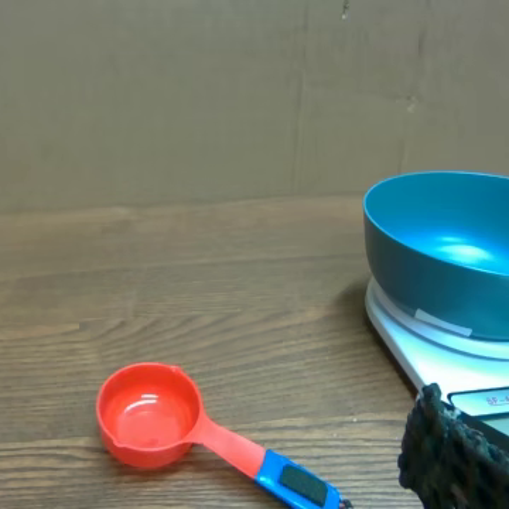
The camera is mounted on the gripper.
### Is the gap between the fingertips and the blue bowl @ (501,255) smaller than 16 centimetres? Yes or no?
No

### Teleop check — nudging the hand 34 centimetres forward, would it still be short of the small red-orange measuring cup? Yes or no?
No

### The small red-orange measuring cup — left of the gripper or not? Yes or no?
Yes

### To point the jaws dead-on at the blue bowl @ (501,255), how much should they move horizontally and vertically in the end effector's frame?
Right by 25.6 centimetres, down by 9.5 centimetres

